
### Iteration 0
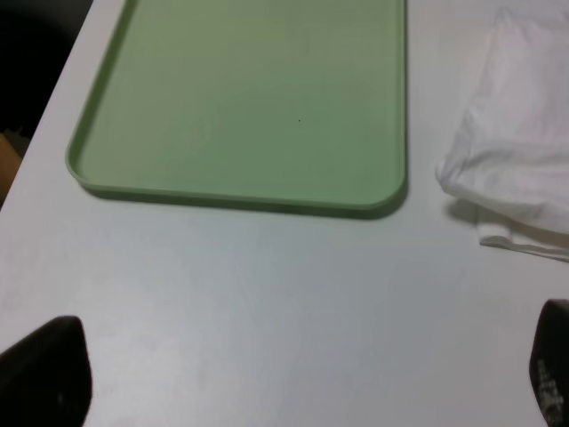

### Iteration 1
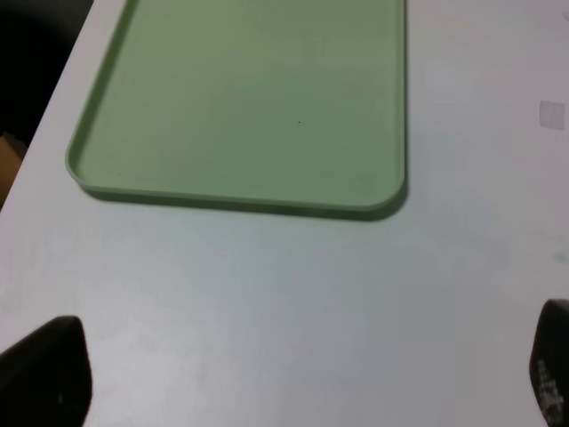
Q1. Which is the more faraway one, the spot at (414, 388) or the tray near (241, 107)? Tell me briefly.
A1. the tray near (241, 107)

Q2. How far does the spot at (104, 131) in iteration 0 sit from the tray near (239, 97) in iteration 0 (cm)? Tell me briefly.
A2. roughly 11.4 centimetres

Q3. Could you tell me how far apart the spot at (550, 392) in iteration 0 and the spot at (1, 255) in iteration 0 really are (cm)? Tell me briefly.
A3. Somewhere around 37.8 centimetres.

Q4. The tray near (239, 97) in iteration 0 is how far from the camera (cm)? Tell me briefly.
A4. Roughly 45.9 centimetres from the viewpoint.

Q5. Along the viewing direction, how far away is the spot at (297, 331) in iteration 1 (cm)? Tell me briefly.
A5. It's roughly 36.0 centimetres from the lens.

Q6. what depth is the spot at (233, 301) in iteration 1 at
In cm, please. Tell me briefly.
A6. Somewhere near 37.1 centimetres.

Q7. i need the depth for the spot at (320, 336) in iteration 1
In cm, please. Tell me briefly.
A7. Roughly 35.8 centimetres.

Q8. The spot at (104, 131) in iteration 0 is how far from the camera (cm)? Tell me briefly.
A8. Close to 44.1 centimetres.

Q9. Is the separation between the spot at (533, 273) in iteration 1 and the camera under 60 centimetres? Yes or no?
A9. yes

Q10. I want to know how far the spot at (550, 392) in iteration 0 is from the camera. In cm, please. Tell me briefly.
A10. 11.5 centimetres or so.

